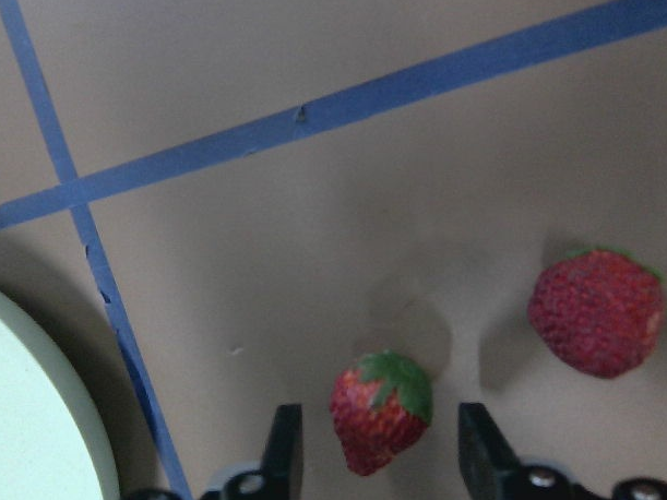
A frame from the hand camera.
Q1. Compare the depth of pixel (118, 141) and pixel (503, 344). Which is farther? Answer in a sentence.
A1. It would be pixel (118, 141).

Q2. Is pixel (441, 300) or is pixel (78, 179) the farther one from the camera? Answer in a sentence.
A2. Pixel (78, 179) is more distant.

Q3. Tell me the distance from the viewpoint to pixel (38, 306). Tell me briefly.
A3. Roughly 22 centimetres.

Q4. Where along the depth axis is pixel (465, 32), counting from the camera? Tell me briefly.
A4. Estimated at 14 centimetres.

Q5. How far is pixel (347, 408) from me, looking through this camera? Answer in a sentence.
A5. Pixel (347, 408) sits about 15 centimetres away.

